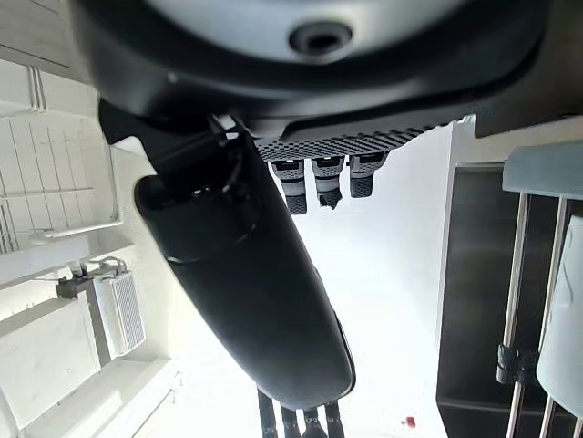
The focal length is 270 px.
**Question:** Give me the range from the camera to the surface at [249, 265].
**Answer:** 2.5 in

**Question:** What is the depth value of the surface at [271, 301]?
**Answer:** 2.7 in

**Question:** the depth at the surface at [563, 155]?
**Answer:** 6.5 in

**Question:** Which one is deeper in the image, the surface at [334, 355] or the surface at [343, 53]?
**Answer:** the surface at [334, 355]

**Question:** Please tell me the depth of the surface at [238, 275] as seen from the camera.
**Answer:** 2.5 in

